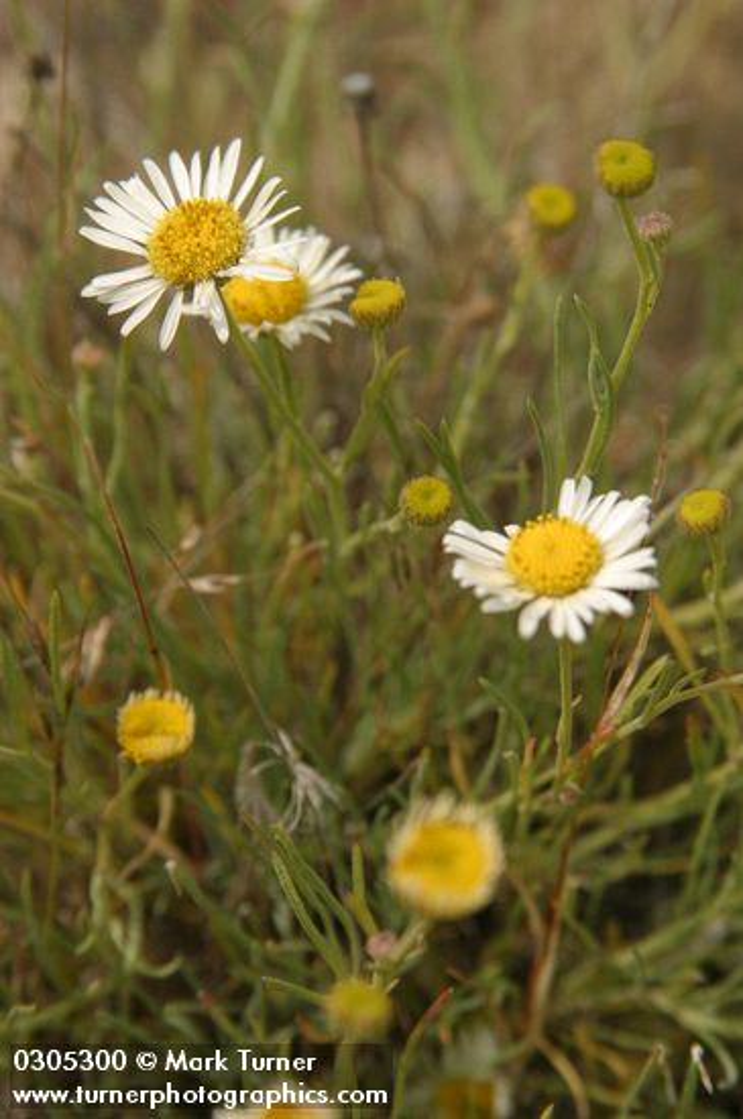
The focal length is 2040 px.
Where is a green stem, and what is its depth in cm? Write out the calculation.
Pixel: (294, 426)
Edge pixels: (222, 302), (345, 534)
Apparent size = √((345 - 222)² + (534 - 302)²) = 263 px
Physical size ≈ 3.3 cm
Distance from the camera = focal length · physical size / apparent size = 2040 · 3.3 / 263 = 25.6 cm
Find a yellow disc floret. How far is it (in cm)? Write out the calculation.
Pixel: (444, 859)
Edge pixels: (422, 914), (469, 806)
Apparent size = √((469 - 422)² + (914 - 806)²) = 118 px
Physical size ≈ 1.2 cm
Distance from the camera = focal length · physical size / apparent size = 2040 · 1.2 / 118 = 20.7 cm
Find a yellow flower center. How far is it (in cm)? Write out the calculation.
Pixel: (554, 556)
Edge pixels: (505, 558), (601, 554)
Apparent size = √((601 - 505)² + (558 - 554)²) = 96 px
Physical size ≈ 1.1 cm
Distance from the camera = focal length · physical size / apparent size = 2040 · 1.1 / 96 = 23.4 cm
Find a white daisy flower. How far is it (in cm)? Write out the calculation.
Pixel: (184, 237)
Edge pixels: (98, 300), (277, 178)
Apparent size = √((277 - 98)² + (300 - 178)²) = 217 px
Physical size ≈ 2.7 cm
Distance from the camera = focal length · physical size / apparent size = 2040 · 2.7 / 217 = 25.4 cm
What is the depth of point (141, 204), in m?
0.261
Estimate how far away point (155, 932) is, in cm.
30.9
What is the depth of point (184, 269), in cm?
25.0
